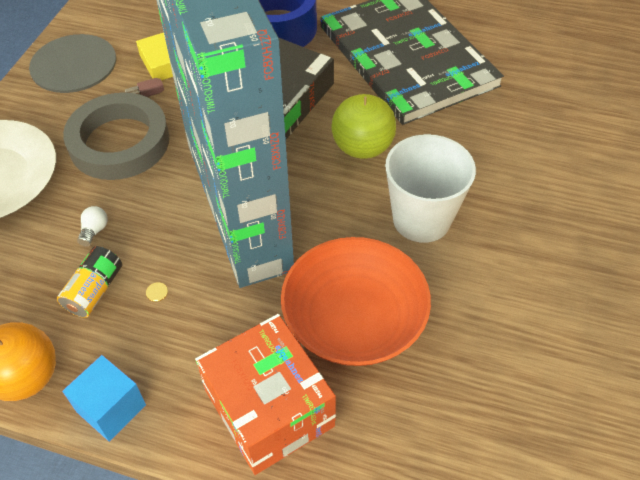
The estimated depth of the cup seen at (x=430, y=179) from the camera is 75.3 cm.
Looking through the camera, the cube seen at (x=105, y=397) is about 59.9 cm away.
For the plug seen at (x=147, y=87) versus the bowl seen at (x=355, y=301), the deeper object is the plug.
Taking the spot at (x=357, y=316) as the reference, the spot at (x=414, y=58) is farther away by 19.8 cm.
Straight-line distance, the plug seen at (x=147, y=87) to the cube seen at (x=105, y=397): 40.5 cm.
The depth of the spot at (x=332, y=290) is 70.3 cm.
